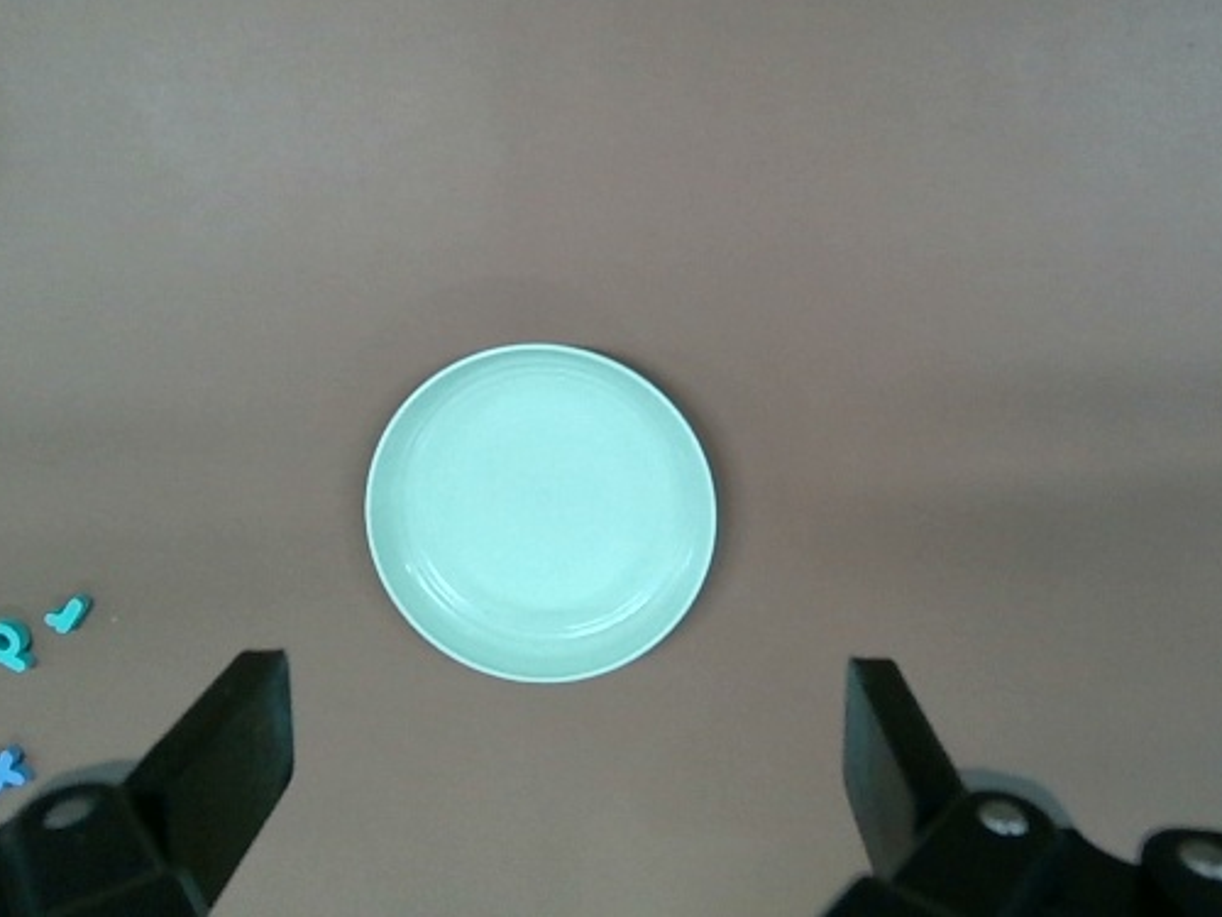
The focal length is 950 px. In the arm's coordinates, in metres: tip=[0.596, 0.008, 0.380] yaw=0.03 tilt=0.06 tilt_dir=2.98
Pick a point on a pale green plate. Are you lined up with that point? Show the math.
Pale green plate: at (538, 487)
Where the gripper would land: (655, 368)
Offset right in the picture ≈ -0.069 m
Offset up in the picture ≈ -0.069 m
Picture right, in the arm's axes = (cos(yaw), sin(yaw)) = (cos(0.03), sin(0.03)) = (1.000, 0.030)
Picture up, in the arm's axes = (-sin(yaw), cos(yaw)) = (-0.030, 1.000)
Move = offset right · picture right + offset up · picture up = -0.069 · (1.000, 0.030) + (-0.069) · (-0.030, 1.000) = (-0.067, -0.071) m
New position = tip + move = (0.596, 0.008) + (-0.067, -0.071) = (0.529, -0.063) m
Distance to move = √((-0.067)² + (-0.071)²) = 0.098 m
Lined up (within 0.02 m)? 0.098 ≥ 0.02, so no
